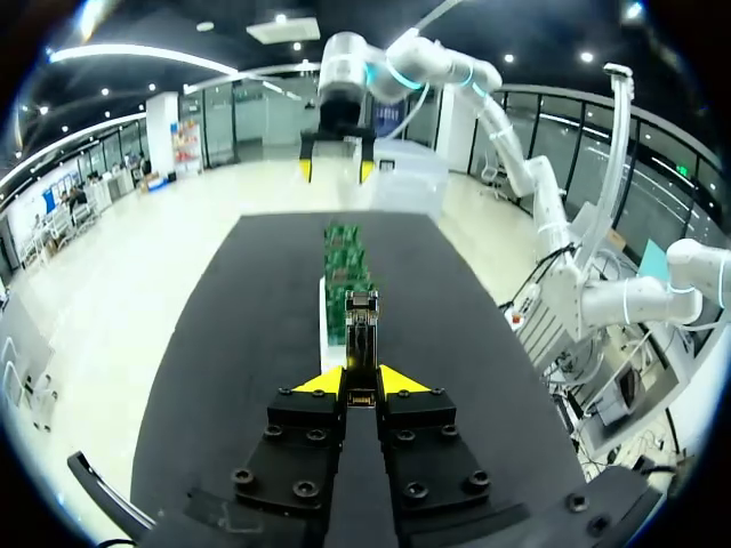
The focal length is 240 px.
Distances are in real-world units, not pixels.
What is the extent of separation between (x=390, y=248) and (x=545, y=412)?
1.790 feet

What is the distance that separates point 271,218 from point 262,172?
13.504 ft

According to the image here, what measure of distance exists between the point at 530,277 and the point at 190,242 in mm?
2843

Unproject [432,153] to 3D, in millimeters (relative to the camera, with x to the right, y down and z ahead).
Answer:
(779, -1508, 2568)

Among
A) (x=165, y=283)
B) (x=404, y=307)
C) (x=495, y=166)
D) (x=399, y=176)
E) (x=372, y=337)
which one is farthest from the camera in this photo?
(x=495, y=166)

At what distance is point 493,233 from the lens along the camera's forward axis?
279.4 centimetres

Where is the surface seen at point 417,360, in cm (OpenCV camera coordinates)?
(8.1, 13.5, 37.3)

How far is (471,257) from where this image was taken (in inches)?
88.25

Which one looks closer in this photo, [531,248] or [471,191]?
[531,248]

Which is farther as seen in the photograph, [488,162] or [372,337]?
[488,162]

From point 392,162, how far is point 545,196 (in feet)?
5.962

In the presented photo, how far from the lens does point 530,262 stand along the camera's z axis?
232.0 cm

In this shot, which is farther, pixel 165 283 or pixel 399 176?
pixel 399 176

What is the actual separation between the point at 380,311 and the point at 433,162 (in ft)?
7.573

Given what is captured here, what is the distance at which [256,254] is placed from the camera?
58.2 cm

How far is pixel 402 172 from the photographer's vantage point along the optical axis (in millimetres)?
2265

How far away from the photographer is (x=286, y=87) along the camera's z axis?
151.47 inches

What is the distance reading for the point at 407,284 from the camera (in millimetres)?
532

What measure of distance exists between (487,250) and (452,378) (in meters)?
2.410

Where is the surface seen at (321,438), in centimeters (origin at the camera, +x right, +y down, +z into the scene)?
(-1.4, 5.0, 6.2)

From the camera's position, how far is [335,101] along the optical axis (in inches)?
12.11

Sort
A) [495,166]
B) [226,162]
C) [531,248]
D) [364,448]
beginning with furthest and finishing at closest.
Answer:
1. [226,162]
2. [495,166]
3. [531,248]
4. [364,448]

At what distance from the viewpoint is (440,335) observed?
1.374 ft
